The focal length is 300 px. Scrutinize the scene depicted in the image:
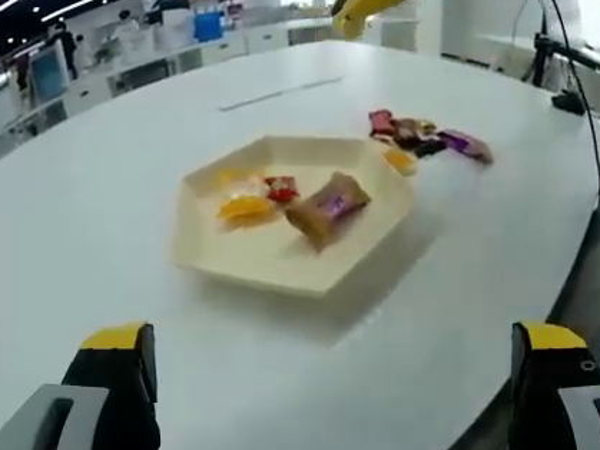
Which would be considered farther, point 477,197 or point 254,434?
point 477,197

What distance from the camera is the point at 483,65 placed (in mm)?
3644

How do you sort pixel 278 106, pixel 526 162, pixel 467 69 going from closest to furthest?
pixel 526 162 → pixel 278 106 → pixel 467 69

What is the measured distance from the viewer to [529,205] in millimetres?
247

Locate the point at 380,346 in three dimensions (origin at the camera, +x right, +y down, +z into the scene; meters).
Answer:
(0.048, 0.076, 0.174)

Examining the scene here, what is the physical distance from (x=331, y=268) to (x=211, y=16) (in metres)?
2.580

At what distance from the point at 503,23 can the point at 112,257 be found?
16.698 ft

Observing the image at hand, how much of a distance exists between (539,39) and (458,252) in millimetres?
872

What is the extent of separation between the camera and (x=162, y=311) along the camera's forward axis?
8.26 inches

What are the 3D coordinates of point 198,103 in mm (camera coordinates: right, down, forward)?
(-230, -259, 604)

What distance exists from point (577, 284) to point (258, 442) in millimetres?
263

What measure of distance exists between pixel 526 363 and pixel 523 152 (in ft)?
1.246

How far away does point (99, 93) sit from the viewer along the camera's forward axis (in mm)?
1754

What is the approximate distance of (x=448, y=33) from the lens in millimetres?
3835

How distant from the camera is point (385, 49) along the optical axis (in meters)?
0.951

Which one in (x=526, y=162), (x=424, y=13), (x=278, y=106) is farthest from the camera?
(x=424, y=13)

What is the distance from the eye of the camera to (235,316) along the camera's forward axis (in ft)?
0.669

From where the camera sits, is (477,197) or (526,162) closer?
(477,197)

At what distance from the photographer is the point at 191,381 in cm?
16.6

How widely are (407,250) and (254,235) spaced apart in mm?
127

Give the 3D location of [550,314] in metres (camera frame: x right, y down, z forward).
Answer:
(0.180, 0.072, 0.160)

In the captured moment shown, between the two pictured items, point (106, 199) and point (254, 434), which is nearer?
point (254, 434)

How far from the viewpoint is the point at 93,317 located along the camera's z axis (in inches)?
8.09
